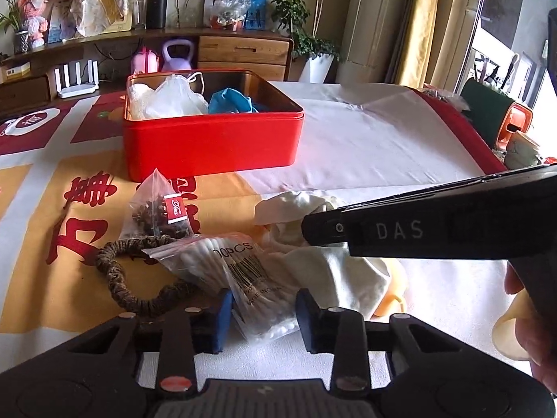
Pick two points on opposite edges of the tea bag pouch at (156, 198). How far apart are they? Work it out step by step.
Physical span ≈ 4.7 cm
Opposite edges: (156, 236), (157, 169)
Apparent span = sqrt((157 - 156)^2 + (236 - 169)^2) = 67 px
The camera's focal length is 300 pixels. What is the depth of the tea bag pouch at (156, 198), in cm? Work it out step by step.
Distance from the camera = focal length * physical span / apparent span = 300 * 4.7 / 67 = 21.0 cm
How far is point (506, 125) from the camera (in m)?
0.464
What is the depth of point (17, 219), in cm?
20.3
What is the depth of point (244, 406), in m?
0.053
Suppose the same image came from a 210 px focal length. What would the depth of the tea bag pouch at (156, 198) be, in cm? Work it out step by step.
Distance from the camera = focal length * physical span / apparent span = 210 * 4.7 / 67 = 14.7 cm
